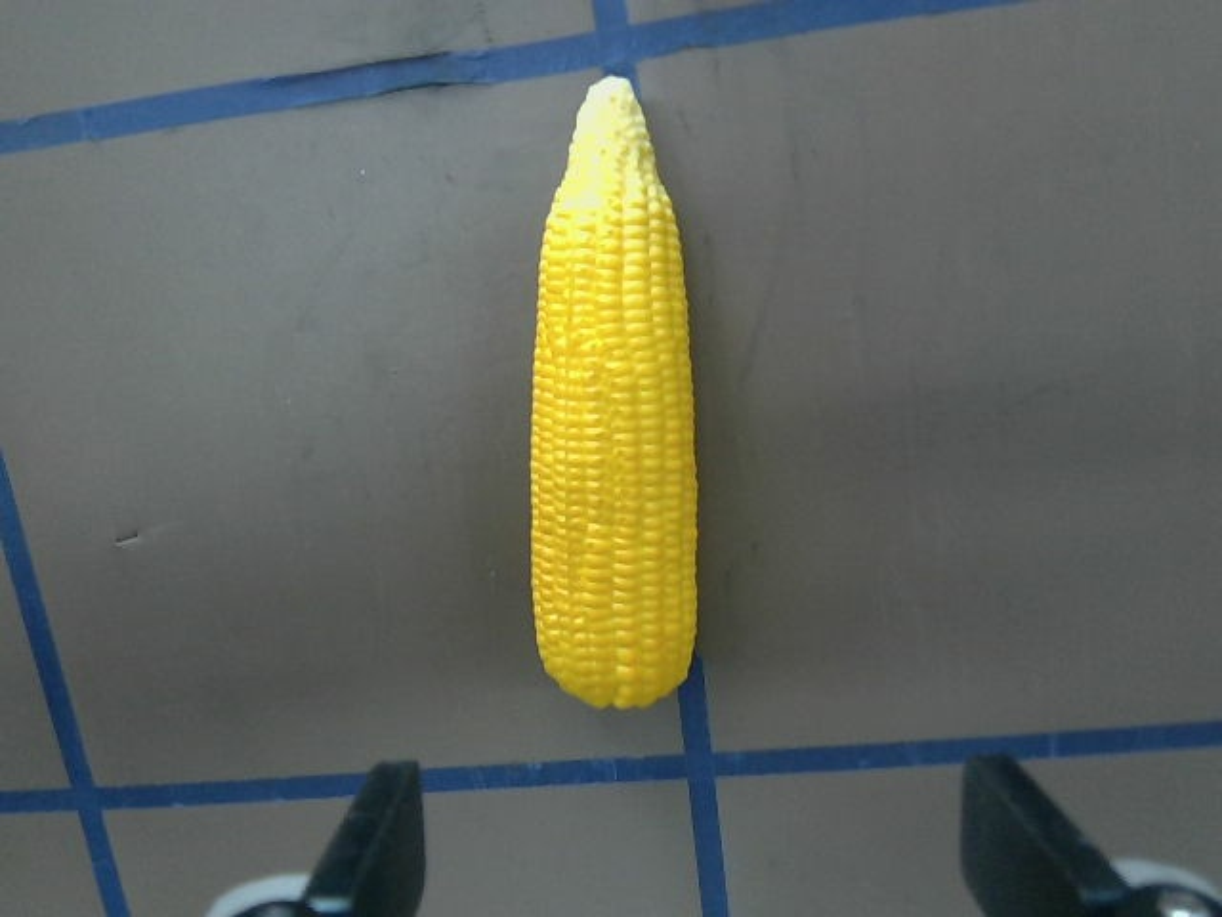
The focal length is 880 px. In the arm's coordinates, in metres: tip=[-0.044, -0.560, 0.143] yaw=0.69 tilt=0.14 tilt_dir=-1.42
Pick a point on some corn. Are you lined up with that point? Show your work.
Corn: pixel (613, 428)
Spot straight below the gripper: (683, 576)
Gap right in the image ≈ -0.020 m
Gap up in the image ≈ 0.046 m
Image right, in the arm's axes = (cos(yaw), sin(yaw)) = (cos(0.69), sin(0.69)) = (0.771, 0.637)
Image up, in the arm's axes = (-sin(yaw), cos(yaw)) = (-0.637, 0.771)
Move = gap right · image right + gap up · image up = -0.020 · (0.771, 0.637) + 0.046 · (-0.637, 0.771) = (-0.045, 0.023) m
Target = tip + move = (-0.044, -0.560) + (-0.045, 0.023) = (-0.089, -0.537) m
Distance to move = √((-0.045)² + 0.023²) = 0.051 m
Lined up (within 0.02 m)? 0.051 ≥ 0.02, so no
